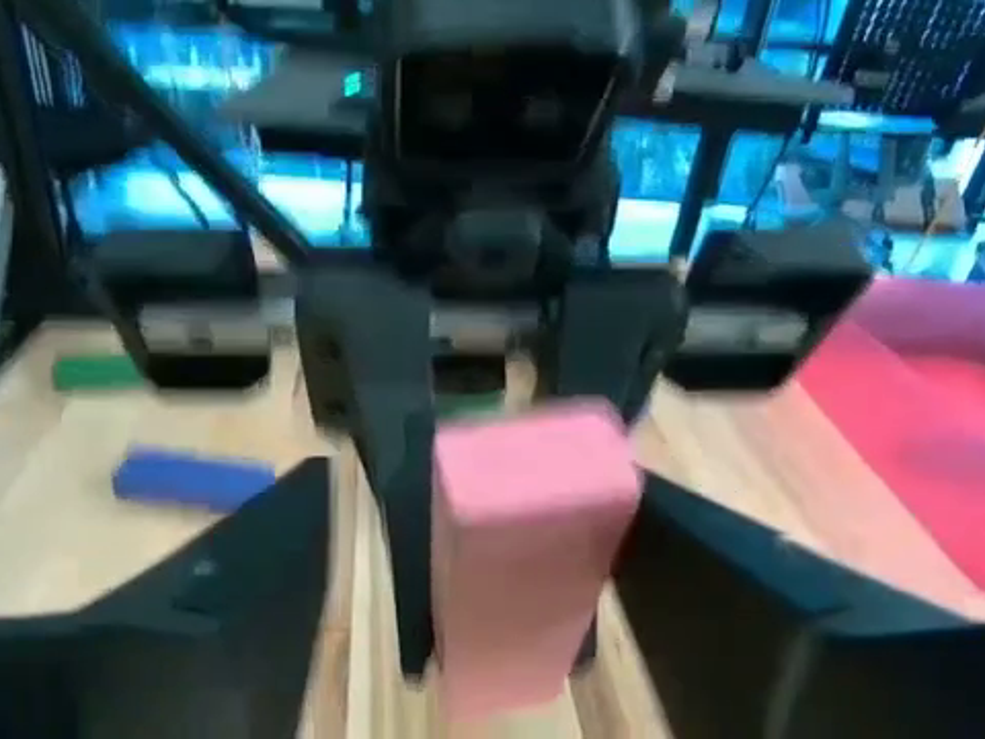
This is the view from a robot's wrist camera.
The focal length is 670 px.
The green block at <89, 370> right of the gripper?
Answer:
no
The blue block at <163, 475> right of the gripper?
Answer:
no
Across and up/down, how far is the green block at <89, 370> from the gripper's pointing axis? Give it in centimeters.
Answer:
left 21.5cm and down 8.8cm
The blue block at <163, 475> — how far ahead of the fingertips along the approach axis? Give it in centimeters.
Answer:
19.3cm
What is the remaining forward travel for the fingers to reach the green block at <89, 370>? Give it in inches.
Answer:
11.2in
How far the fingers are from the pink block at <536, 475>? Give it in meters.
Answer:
0.027m
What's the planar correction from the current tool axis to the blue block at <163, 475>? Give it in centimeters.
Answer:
left 13.8cm and down 10.8cm
